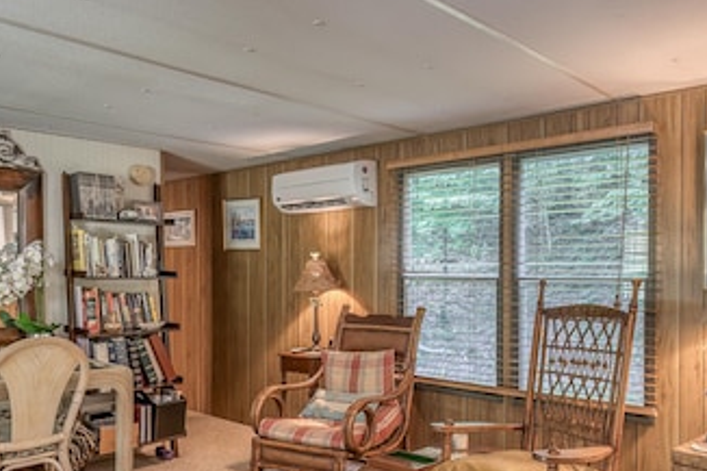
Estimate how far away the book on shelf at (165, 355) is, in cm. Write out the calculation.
Endpoints: (152, 333), (175, 383)
True size ≈ 41.8 cm
Apparent size = sqrt((175 - 152)^2 + (383 - 333)^2) = 55 px
Focal length ≈ 650 px
Depth = focal length * true size / apparent size = 650 * 41.8 / 55 = 494.0 cm
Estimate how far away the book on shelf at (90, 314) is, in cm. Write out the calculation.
Endpoints: (91, 286), (90, 335)
True size ≈ 34.5 cm
Apparent size = sqrt((91 - 90)^2 + (335 - 286)^2) = 49 px
Depth = focal length * true size / apparent size = 650 * 34.5 / 49 = 457.7 cm
